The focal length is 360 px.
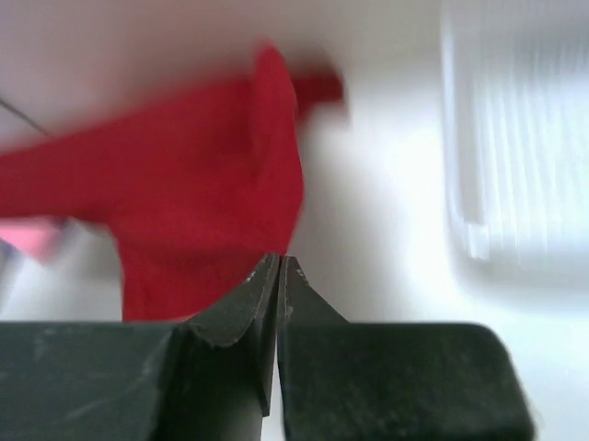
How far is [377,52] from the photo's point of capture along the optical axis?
21.59 inches

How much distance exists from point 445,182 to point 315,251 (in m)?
0.22

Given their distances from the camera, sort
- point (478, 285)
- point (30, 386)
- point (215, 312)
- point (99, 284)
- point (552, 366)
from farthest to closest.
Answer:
point (99, 284), point (478, 285), point (552, 366), point (215, 312), point (30, 386)

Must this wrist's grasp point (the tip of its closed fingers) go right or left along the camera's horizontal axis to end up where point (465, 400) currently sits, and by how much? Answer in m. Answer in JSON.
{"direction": "right", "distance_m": 0.021}

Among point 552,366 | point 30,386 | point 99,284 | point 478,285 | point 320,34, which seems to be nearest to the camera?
point 30,386

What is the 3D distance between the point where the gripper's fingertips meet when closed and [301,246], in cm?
42.6

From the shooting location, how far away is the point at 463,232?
0.49 meters

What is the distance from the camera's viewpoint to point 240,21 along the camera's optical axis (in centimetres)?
52.8

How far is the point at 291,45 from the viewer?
556 millimetres

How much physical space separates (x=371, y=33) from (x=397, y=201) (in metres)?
0.25

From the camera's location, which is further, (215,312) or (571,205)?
(571,205)

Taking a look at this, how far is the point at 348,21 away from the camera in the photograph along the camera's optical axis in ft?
1.67

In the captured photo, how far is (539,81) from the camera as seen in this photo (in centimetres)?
49.2

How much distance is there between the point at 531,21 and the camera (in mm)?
471

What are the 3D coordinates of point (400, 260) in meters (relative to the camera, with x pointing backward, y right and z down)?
(-0.509, 0.150, 0.049)

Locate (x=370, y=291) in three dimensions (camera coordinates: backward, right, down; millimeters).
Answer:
(-505, 106, 92)

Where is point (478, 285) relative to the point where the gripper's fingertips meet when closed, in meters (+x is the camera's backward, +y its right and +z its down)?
(-0.309, 0.241, 0.059)

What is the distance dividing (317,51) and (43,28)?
1.469 ft

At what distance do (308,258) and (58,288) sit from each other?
546mm

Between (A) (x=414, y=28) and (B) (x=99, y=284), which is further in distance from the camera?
(B) (x=99, y=284)

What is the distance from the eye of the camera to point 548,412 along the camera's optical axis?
15.00 inches

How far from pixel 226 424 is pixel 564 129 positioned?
567mm

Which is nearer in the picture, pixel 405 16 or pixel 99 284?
pixel 405 16

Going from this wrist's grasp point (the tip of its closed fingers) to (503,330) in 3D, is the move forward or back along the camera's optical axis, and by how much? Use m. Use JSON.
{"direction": "forward", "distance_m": 0.278}

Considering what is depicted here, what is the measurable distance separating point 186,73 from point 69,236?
445 millimetres

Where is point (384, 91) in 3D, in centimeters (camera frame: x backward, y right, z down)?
(-61.3, 15.3, -23.0)

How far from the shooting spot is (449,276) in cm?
47.6
